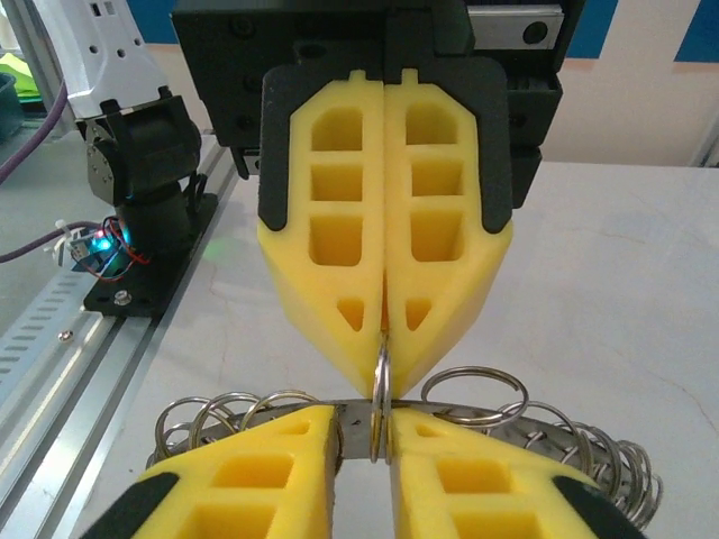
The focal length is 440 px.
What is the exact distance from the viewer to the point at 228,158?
62.1 centimetres

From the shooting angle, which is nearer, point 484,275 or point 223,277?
point 484,275

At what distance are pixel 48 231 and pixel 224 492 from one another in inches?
20.51

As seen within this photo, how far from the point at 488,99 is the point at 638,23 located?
2.226 ft

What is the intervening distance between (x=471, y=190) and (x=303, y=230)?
34 millimetres

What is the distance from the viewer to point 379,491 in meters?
0.27

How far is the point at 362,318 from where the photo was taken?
0.09 meters

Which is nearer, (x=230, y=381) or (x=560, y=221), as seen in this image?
(x=230, y=381)

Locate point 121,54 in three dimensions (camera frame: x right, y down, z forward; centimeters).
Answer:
(-17.7, -16.2, 32.9)

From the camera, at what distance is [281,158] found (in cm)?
9.0

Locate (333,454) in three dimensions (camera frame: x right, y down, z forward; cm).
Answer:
(-0.5, 3.5, 8.4)

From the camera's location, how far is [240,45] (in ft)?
0.35

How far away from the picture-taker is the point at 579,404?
1.047ft

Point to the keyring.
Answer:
[375, 432]

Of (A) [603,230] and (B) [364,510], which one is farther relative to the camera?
(A) [603,230]

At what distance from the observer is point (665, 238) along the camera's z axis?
0.49 m

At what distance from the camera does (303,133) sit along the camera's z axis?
91 mm

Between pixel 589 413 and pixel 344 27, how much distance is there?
0.31 m
